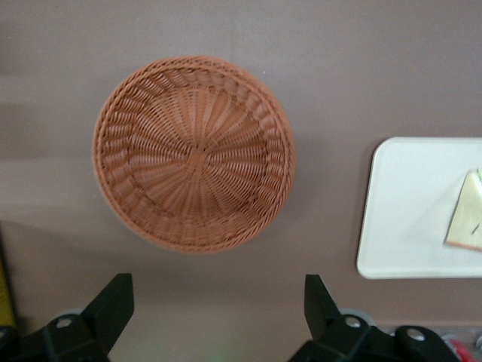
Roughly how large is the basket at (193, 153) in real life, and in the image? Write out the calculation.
True size ≈ 29.2 cm
Edge pixels: (92, 154), (295, 154)
Apparent size = 295 - 92 = 203 px
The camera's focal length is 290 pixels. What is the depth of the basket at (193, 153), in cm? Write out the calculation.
Depth = focal length × true size / apparent size = 290 × 29.2 / 203 = 41.7 cm
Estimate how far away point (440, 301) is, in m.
0.587
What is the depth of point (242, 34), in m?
0.424
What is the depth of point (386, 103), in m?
0.463
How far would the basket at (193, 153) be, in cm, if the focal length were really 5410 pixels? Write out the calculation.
Depth = focal length × true size / apparent size = 5410 × 29.2 / 203 = 778.2 cm
